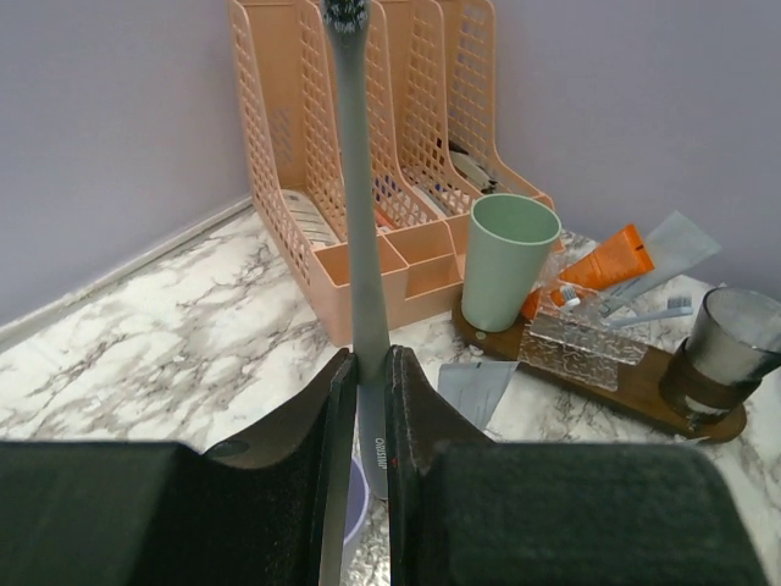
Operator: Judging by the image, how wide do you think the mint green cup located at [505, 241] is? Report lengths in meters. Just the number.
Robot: 0.071
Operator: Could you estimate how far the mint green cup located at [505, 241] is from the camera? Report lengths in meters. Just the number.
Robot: 0.423
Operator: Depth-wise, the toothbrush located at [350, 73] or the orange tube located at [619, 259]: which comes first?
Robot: toothbrush
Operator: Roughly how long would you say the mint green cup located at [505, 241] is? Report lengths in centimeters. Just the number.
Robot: 13.7
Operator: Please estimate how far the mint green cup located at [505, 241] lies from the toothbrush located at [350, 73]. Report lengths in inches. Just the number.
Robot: 13.4
